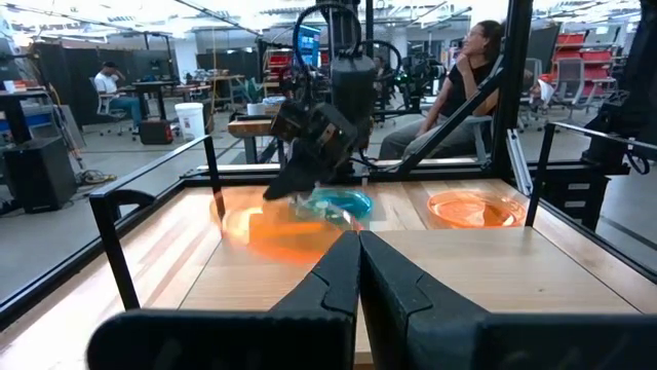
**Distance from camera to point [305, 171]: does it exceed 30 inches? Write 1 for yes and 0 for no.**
0

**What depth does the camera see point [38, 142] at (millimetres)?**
roughly 2905 millimetres

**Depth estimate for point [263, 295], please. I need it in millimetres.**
roughly 320 millimetres

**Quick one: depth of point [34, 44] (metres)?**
roughly 3.74 metres

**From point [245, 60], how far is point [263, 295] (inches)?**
roughly 172 inches

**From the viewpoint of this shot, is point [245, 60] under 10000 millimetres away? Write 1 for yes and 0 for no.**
1

